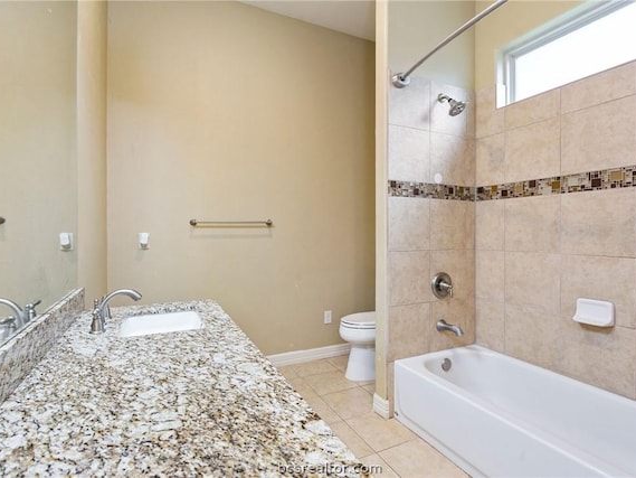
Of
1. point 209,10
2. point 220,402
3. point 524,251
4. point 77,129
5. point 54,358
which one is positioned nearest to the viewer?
point 220,402

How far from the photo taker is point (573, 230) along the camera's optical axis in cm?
165

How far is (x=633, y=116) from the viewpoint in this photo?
1435 millimetres

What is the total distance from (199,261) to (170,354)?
146cm

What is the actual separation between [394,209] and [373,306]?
136 centimetres

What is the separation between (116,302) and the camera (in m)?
2.21

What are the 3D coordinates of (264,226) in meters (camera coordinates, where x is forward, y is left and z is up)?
(2.60, 0.40, 0.09)

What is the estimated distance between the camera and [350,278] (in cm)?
294

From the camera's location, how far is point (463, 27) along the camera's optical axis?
1.53 m

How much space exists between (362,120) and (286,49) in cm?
82

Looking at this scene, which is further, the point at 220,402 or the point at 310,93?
the point at 310,93

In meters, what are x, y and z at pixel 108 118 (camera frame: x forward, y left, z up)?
(2.16, 1.29, 0.75)

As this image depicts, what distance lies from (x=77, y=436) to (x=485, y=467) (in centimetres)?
145

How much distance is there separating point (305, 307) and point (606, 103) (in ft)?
7.30

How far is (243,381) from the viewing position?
0.82 metres

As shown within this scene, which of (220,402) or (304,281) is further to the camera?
(304,281)

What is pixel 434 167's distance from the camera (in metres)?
2.03

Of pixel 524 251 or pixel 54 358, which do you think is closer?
pixel 54 358

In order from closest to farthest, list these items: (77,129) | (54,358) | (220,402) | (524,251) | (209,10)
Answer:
(220,402), (54,358), (77,129), (524,251), (209,10)

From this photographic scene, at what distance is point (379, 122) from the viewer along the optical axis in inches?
76.6

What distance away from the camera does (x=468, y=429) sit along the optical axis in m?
1.43

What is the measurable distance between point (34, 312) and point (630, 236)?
222cm

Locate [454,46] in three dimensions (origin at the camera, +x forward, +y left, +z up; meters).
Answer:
(2.11, -0.85, 1.20)
